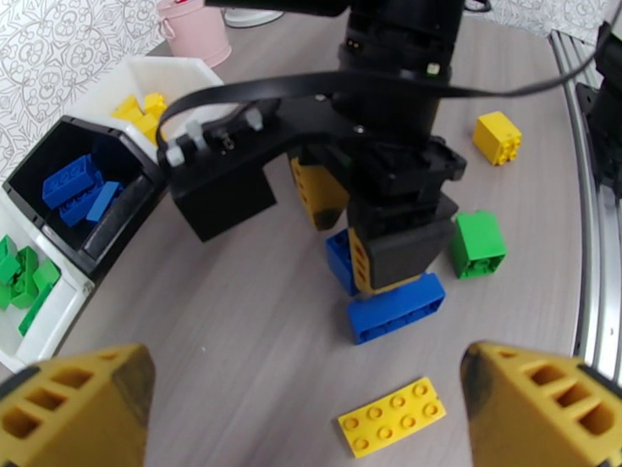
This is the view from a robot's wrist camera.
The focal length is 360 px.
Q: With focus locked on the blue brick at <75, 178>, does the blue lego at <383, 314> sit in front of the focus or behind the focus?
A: in front of the focus
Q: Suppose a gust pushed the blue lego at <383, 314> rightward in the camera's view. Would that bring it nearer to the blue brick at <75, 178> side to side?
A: no
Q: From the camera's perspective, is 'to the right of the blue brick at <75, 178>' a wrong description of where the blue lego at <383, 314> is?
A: no
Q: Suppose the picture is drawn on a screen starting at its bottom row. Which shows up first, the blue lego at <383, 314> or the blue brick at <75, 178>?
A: the blue lego
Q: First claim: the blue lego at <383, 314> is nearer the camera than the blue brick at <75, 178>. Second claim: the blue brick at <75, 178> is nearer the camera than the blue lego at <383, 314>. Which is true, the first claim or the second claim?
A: the first claim
